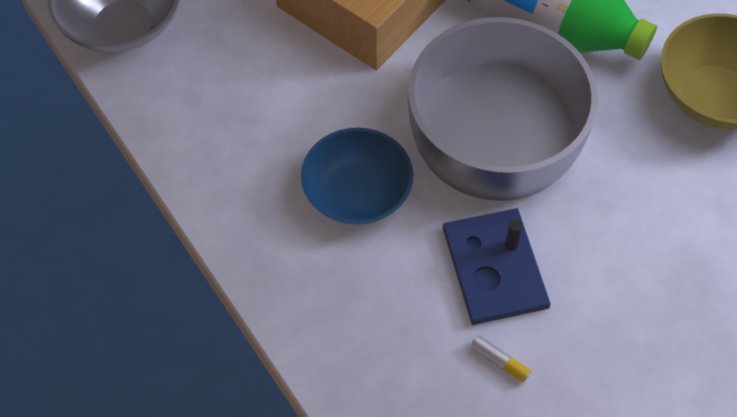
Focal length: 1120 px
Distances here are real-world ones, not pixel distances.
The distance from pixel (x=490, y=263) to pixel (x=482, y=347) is 6.6 centimetres.
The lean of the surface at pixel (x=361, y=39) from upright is 0 degrees.
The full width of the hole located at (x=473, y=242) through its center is 1.2 centimetres.
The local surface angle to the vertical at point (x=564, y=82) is 10 degrees.
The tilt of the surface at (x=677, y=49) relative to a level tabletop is 63 degrees.
